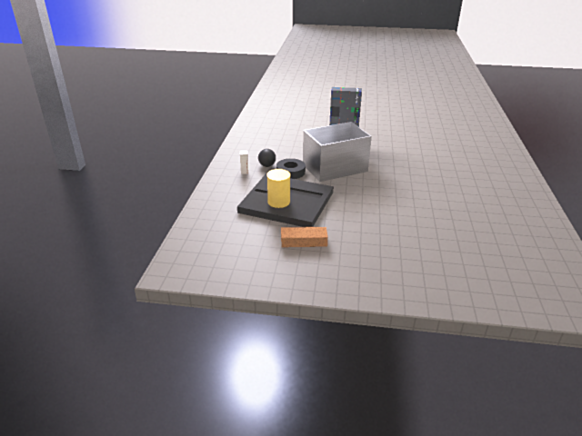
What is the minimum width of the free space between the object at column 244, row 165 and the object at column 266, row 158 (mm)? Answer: 26
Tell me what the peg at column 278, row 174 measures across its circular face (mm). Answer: 44
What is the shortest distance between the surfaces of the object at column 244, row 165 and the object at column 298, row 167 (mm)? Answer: 62
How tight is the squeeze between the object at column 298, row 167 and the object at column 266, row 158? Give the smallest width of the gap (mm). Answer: 9
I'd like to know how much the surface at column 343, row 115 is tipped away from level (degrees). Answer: 90
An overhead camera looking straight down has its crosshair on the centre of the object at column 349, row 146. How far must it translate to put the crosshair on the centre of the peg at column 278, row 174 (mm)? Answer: 214
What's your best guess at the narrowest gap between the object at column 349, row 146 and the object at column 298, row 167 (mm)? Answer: 7
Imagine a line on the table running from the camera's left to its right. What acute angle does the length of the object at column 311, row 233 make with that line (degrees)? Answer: 2
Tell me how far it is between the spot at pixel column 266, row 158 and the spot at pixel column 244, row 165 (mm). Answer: 55
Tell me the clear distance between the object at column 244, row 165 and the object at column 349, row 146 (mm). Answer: 126
